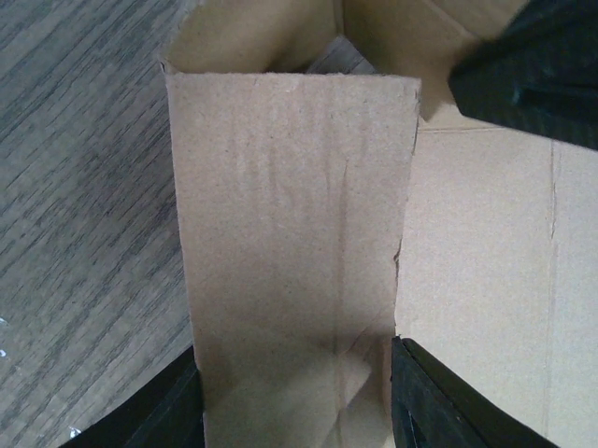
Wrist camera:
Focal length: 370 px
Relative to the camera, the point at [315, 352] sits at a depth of 8.4 centimeters.
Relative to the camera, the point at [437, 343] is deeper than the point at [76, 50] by 3.7 centimeters.
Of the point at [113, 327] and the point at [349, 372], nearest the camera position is the point at [349, 372].
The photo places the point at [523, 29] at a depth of 7.5 centimeters.
